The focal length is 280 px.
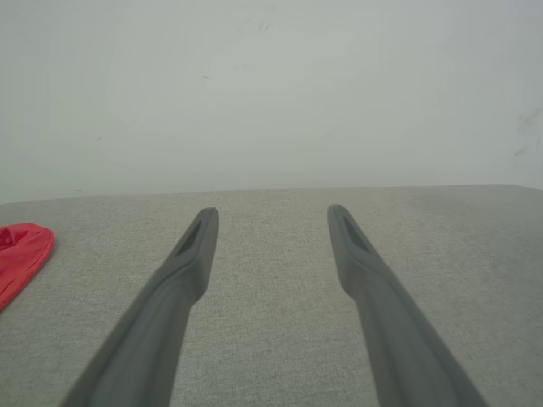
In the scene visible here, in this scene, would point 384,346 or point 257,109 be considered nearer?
point 384,346

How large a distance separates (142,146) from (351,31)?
1.538 feet

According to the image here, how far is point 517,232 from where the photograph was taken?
373 millimetres

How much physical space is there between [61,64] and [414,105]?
2.312 feet

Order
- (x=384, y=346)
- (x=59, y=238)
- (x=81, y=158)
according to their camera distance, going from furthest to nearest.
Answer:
(x=81, y=158), (x=59, y=238), (x=384, y=346)

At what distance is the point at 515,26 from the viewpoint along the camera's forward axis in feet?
1.851

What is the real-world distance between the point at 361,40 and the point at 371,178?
314 mm

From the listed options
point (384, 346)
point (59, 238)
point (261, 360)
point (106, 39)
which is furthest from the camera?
point (106, 39)

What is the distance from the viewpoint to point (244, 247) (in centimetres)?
31.8

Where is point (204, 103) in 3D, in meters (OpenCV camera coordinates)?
(-0.130, -0.196, 0.543)

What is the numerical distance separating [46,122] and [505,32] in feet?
3.198

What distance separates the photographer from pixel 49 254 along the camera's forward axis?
0.304 metres

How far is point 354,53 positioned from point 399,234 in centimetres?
39.0

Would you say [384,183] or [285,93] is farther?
[384,183]

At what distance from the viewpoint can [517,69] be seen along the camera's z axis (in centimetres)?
61.6

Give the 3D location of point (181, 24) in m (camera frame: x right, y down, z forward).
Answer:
(-0.156, -0.312, 0.476)

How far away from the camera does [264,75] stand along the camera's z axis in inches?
21.02

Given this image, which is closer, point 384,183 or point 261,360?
point 261,360

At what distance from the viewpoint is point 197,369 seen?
0.663ft

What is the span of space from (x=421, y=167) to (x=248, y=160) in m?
0.445

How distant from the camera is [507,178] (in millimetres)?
778

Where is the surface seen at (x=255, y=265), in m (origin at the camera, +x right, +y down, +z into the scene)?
(-0.016, 0.064, 0.293)

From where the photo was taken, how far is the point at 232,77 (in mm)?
528
